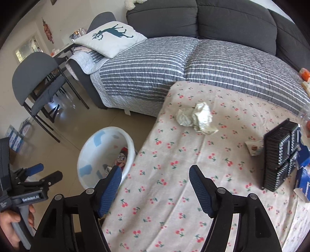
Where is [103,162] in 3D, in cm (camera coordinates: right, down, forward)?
(-18.8, 9.3, 39.0)

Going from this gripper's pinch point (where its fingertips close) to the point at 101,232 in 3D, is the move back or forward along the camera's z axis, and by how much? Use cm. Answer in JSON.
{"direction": "back", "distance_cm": 8.7}

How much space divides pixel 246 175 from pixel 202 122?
13.9 centimetres

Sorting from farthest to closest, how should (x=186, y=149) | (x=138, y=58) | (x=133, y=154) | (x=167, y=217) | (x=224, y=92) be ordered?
(x=138, y=58), (x=224, y=92), (x=133, y=154), (x=186, y=149), (x=167, y=217)

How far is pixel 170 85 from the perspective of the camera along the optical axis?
406 mm

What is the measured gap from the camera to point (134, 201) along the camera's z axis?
203 millimetres

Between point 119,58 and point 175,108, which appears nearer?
point 175,108

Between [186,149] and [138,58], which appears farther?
[138,58]

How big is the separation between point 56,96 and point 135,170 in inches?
102.81

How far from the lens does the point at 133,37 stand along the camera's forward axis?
0.566 m

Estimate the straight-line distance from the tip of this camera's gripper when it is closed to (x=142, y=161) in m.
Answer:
0.122

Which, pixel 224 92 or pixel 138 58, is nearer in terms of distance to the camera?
pixel 224 92

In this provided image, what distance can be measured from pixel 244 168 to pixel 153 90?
0.421 metres

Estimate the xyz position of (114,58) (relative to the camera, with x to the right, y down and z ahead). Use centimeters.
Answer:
(-21.9, -41.6, 51.0)

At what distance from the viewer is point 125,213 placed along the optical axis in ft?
0.630

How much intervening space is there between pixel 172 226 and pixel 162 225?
1.6cm

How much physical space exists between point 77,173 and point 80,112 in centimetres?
99.4

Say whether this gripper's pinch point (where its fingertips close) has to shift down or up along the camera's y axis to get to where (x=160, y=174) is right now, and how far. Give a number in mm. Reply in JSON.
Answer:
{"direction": "down", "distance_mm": 36}

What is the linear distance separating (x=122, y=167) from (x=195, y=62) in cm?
43.2

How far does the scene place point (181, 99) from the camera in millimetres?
315

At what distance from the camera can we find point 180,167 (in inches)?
8.55

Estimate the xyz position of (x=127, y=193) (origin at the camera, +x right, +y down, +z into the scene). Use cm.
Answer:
(-5.7, 11.4, 21.6)

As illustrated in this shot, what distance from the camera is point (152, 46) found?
49.2cm

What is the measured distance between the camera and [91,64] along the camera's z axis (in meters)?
0.568

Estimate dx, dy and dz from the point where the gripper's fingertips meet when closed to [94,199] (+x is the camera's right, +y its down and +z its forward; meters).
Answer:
(-0.043, 0.007, -0.064)

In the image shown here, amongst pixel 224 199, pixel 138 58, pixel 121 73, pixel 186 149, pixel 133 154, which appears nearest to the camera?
pixel 224 199

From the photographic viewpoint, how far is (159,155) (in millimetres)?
247
